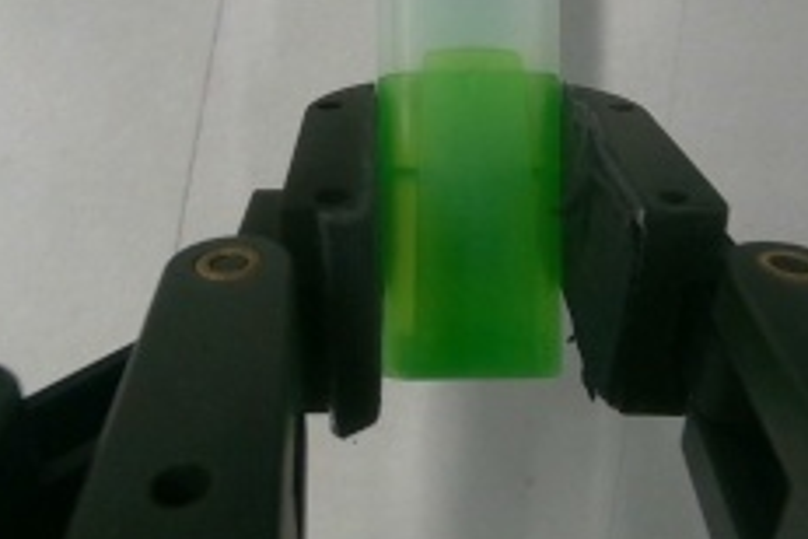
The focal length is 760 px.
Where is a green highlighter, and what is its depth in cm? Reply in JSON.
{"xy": [470, 68], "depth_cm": 8.9}
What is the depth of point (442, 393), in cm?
14.6
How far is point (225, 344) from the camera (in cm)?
6.6
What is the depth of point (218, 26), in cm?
15.5
